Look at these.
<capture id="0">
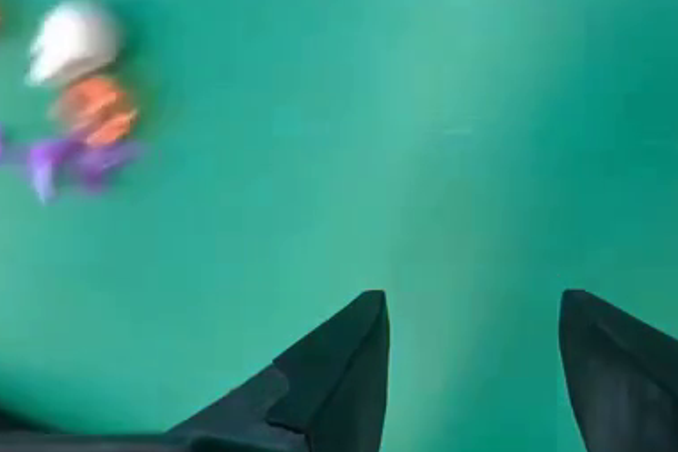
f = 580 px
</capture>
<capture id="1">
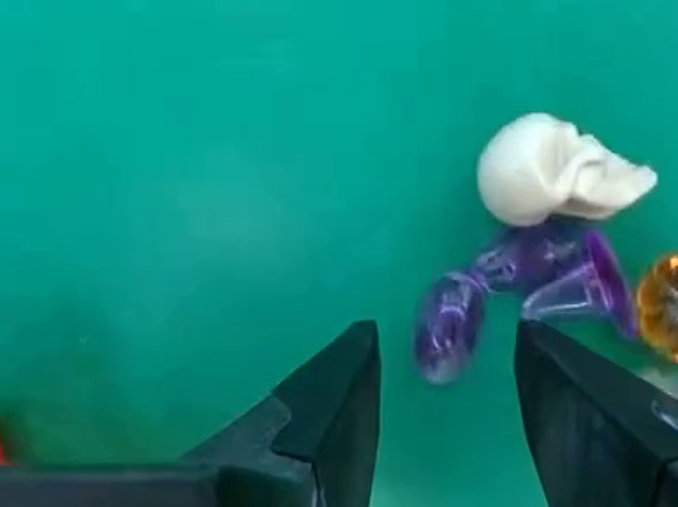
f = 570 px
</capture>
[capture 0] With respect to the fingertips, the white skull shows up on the left side of the frame.
